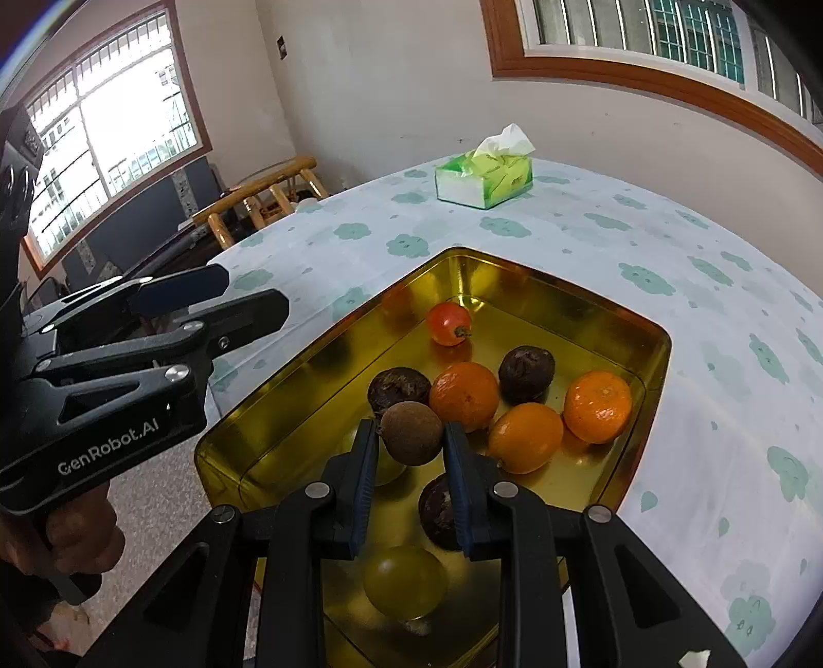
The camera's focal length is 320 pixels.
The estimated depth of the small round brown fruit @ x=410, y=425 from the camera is 11.2 cm.
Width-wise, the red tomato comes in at 3.1 cm.
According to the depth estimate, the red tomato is 21.2 cm from the camera.
